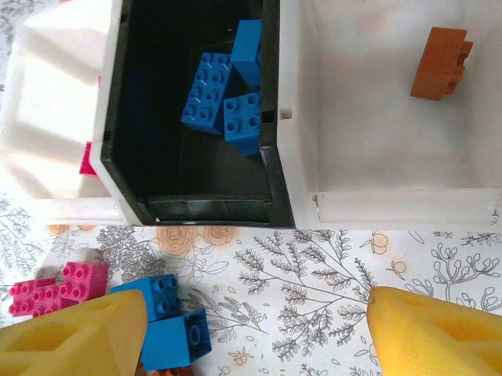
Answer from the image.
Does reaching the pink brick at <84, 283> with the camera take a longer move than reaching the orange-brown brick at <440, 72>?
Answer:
Yes.
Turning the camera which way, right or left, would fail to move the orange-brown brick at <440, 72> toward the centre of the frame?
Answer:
Left.
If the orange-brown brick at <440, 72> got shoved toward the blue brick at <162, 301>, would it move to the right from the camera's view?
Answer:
No.
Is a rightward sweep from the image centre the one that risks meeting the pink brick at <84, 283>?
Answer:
No.
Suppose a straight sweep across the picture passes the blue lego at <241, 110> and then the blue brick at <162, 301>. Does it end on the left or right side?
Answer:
Left.
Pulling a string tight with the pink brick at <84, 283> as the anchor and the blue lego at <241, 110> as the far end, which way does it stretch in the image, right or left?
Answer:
Right.
